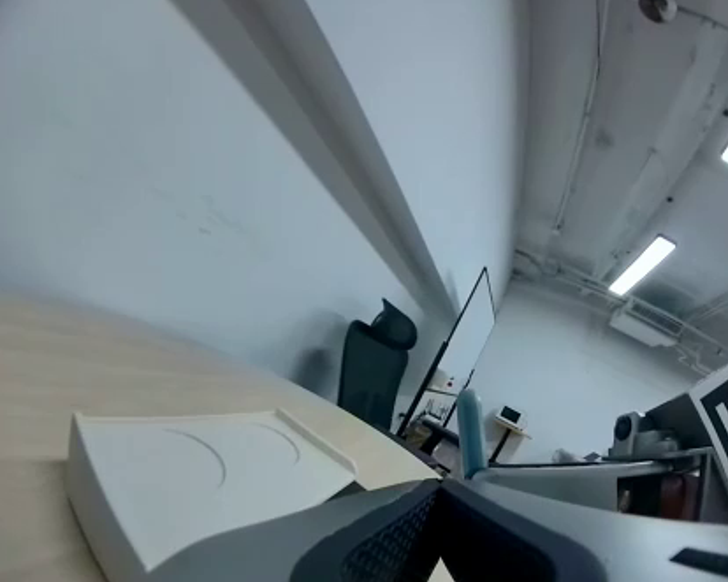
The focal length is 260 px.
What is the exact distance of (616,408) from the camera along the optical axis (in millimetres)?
2399

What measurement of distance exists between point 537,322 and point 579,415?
5.140 ft

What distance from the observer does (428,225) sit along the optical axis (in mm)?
1198

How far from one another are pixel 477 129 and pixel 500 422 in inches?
134.93

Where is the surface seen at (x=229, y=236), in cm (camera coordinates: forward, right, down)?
(72.4, -36.1, -15.1)

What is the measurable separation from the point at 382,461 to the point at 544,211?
3090mm

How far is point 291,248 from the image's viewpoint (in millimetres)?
899

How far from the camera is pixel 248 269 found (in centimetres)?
80.8

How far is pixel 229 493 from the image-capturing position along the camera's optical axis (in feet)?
0.549

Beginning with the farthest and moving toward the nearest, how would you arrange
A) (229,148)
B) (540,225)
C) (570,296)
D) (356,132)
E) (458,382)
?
1. (570,296)
2. (540,225)
3. (458,382)
4. (356,132)
5. (229,148)

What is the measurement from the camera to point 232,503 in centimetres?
15.8

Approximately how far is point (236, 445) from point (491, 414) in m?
3.871

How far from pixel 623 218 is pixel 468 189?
211.5 centimetres

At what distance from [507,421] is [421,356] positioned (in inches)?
77.15

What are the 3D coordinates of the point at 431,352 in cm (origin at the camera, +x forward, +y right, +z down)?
(242.8, 63.3, 58.3)

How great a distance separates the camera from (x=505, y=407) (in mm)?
3064

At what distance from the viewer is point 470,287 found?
6.938 feet

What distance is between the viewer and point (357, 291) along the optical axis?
4.116 ft

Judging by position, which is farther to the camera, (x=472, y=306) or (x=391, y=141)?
(x=472, y=306)

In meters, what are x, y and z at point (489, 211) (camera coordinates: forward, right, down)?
(1.838, 0.902, -0.627)

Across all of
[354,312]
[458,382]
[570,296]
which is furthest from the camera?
[570,296]

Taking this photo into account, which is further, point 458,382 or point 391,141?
point 458,382

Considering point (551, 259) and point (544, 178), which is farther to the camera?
point (551, 259)
